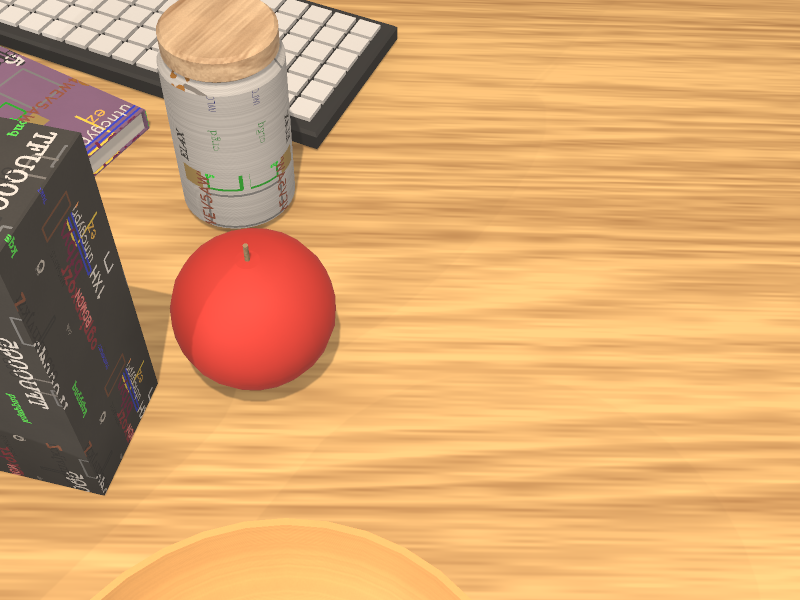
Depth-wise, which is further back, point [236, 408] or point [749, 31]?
point [749, 31]
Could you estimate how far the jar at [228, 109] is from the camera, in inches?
approximately 18.6 inches
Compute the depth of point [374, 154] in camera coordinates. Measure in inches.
approximately 23.4 inches
